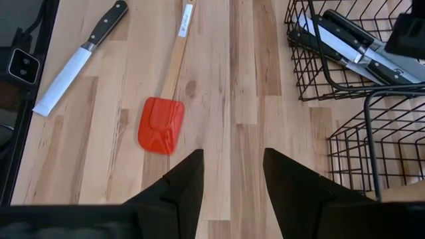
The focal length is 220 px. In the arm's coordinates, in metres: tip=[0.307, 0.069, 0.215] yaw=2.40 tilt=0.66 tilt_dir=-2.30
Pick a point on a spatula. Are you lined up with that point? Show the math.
Spatula: pixel (161, 124)
Spot straight below the gripper: (226, 176)
Error right in the picture ~ -0.099 m
Error up in the picture ~ 0.075 m
Picture right, in the arm's axes = (cos(yaw), sin(yaw)) = (cos(2.40), sin(2.40)) = (-0.737, 0.675)
Picture up, in the arm's axes = (-sin(yaw), cos(yaw)) = (-0.675, -0.737)
Move = error right * picture right + error up * picture up = -0.099 * (-0.737, 0.675) + 0.075 * (-0.675, -0.737) = (0.022, -0.122) m
New position = tip + move = (0.307, 0.069) + (0.022, -0.122) = (0.329, -0.053) m
Distance to move = sqrt(0.022**2 + (-0.122)**2) = 0.124 m
Lined up (within 0.02 m)? 0.124 >= 0.02, so no
